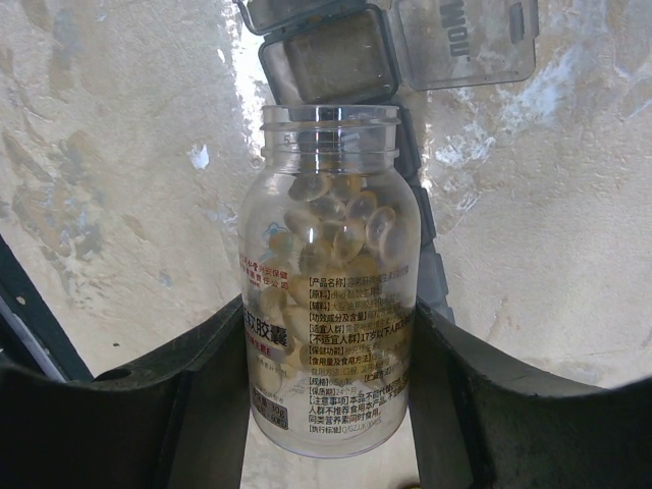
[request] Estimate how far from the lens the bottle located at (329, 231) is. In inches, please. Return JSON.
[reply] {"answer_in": 3.7}
